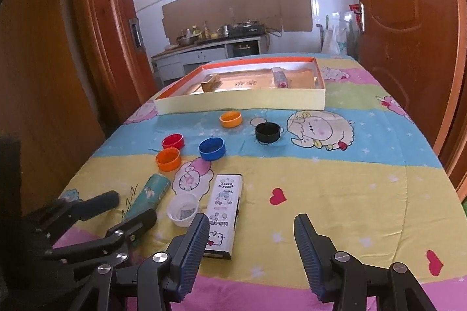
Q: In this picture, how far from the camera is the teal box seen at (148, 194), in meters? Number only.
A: 0.177
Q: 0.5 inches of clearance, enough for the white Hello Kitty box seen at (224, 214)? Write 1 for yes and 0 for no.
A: 0
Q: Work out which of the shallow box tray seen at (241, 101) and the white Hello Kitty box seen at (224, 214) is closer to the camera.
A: white Hello Kitty box
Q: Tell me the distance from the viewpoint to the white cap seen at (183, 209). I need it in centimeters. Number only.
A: 17.1
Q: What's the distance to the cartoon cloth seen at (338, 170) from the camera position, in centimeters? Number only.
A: 18.5
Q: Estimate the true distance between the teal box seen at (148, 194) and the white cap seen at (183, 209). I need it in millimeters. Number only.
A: 41
